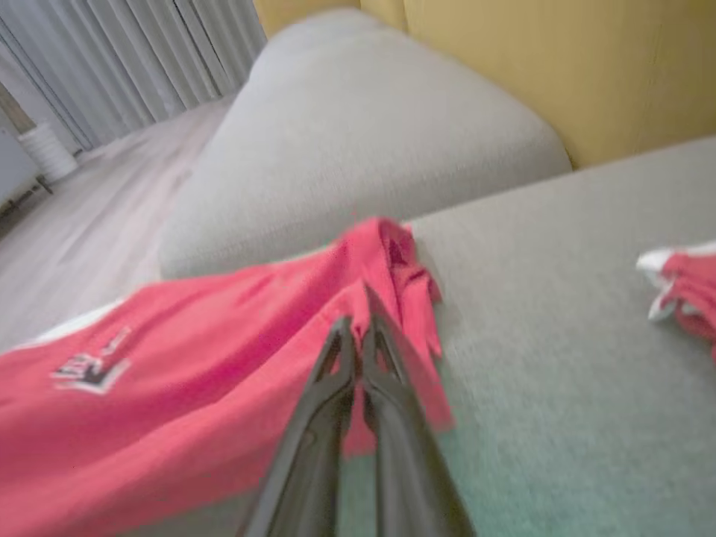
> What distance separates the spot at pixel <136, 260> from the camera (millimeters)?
1290 mm
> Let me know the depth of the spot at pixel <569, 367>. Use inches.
6.2 in
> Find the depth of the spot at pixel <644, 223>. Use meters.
0.222 m
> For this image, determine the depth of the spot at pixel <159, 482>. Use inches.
5.3 in
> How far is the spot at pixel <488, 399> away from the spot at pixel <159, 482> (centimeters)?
13.9 cm
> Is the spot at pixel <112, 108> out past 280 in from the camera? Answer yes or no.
no
